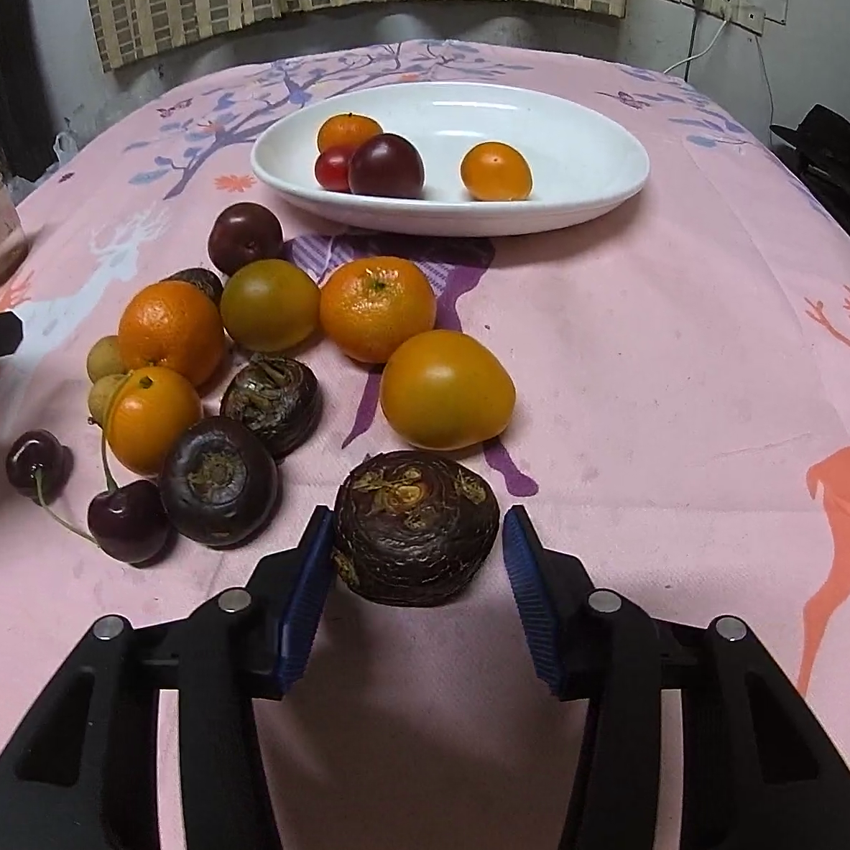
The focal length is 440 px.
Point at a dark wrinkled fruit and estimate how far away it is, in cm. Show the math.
Pixel: (417, 520)
Edges: (335, 525), (496, 532)
Size in pixels = √((496 - 335)² + (532 - 525)²) = 161 px
Actual size ≈ 4.2 cm
Depth = focal length × actual size / size in pixels = 440 × 4.2 / 161 = 11.5 cm
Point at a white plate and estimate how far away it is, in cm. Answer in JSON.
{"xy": [584, 160], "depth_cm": 25.9}
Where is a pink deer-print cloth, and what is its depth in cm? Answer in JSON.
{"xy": [736, 430], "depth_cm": 13.7}
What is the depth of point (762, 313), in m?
0.17
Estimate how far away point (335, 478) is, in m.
0.14
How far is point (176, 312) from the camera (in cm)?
13.9
